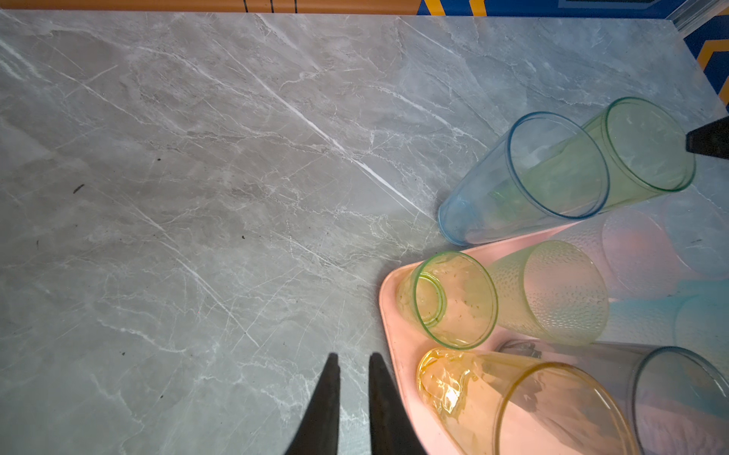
(1) Robot, is the tray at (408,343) under 8 cm from your finger tips? Return JSON.
Solution: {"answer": false}
